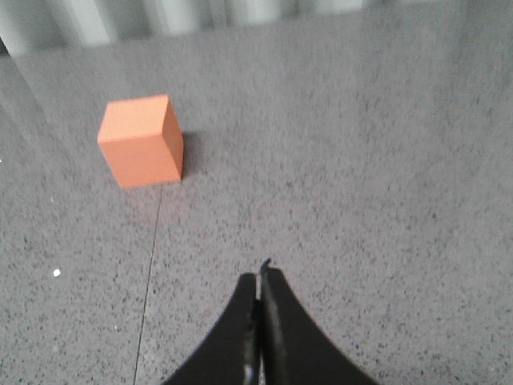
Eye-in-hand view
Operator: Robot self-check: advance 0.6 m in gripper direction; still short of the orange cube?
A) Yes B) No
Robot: B
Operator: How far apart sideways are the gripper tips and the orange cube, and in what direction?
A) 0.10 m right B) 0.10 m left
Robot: B
